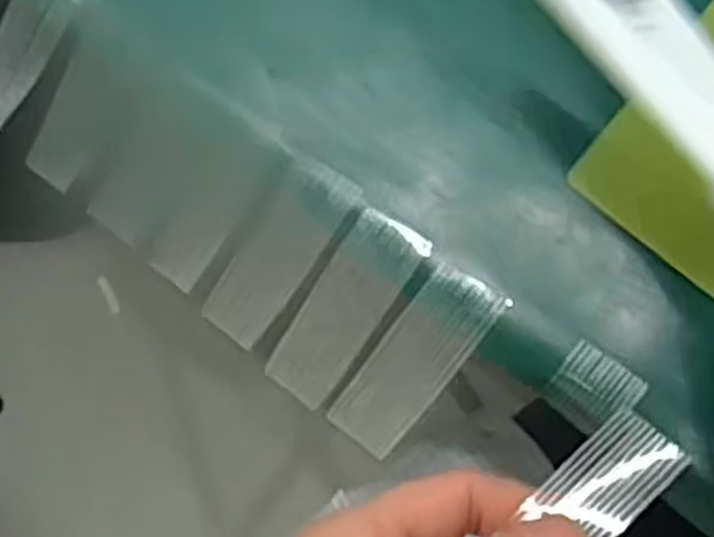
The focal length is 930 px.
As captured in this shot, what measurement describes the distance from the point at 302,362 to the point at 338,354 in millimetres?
11

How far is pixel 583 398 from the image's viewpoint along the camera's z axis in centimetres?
22.7

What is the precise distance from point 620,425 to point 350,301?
0.076 m

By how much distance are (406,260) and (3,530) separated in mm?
961

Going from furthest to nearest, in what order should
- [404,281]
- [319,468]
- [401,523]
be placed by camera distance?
[319,468] → [404,281] → [401,523]

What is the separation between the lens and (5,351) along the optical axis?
1.034 meters

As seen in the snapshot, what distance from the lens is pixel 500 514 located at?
222 millimetres

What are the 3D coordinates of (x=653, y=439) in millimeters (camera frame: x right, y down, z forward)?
(70, 41, 218)

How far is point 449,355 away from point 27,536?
94.8 cm

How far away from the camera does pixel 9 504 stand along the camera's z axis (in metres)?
1.054

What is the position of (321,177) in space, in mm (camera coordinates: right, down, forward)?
(-9, -23, 244)

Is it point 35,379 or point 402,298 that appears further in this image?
point 35,379

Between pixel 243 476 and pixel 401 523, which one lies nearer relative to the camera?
pixel 401 523

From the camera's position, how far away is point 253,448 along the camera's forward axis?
98.3 cm

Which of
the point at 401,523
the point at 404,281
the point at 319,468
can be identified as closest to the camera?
the point at 401,523

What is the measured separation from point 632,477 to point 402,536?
56mm

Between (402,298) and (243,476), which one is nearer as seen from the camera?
(402,298)

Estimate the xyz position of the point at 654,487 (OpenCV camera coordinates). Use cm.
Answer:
(7.0, 5.2, 21.6)

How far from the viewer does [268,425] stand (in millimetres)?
975

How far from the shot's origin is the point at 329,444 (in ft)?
3.137

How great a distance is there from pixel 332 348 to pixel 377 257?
28mm

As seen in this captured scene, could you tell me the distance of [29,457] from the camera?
3.441 ft

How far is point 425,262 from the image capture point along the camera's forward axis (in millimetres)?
239
